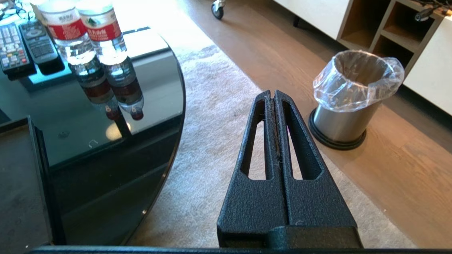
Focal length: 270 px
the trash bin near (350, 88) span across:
0.22 meters
